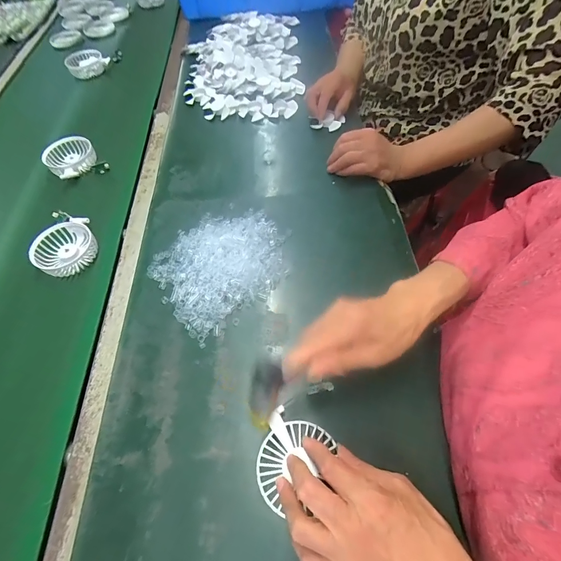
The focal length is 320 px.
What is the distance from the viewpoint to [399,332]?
28.7 centimetres

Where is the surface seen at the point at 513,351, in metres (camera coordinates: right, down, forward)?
(0.185, 0.056, 0.255)

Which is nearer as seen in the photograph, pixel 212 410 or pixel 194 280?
pixel 212 410

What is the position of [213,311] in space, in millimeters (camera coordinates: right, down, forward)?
(-88, 41, 427)

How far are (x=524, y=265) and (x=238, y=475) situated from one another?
1.105 ft

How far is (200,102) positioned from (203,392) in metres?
0.620

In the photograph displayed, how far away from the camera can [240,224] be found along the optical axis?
500 mm

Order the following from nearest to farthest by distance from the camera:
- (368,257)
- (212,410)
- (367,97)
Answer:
(212,410), (368,257), (367,97)

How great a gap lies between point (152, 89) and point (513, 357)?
905mm

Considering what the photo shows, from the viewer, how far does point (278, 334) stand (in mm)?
419

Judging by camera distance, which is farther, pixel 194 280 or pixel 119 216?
pixel 119 216

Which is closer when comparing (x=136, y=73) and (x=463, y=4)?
(x=463, y=4)

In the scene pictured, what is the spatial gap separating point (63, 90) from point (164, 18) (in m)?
0.404

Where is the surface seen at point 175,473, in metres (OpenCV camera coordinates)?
(-0.110, 0.203, 0.339)

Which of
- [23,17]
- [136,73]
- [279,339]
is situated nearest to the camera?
[279,339]

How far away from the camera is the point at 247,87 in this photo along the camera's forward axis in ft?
2.276

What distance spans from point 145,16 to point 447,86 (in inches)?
35.23

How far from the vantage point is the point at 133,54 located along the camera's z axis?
85.5cm

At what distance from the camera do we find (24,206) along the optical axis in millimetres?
583

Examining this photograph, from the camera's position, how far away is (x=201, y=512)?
0.321 meters

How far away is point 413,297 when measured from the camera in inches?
12.50

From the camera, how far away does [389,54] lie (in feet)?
2.043

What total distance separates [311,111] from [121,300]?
49.6 cm
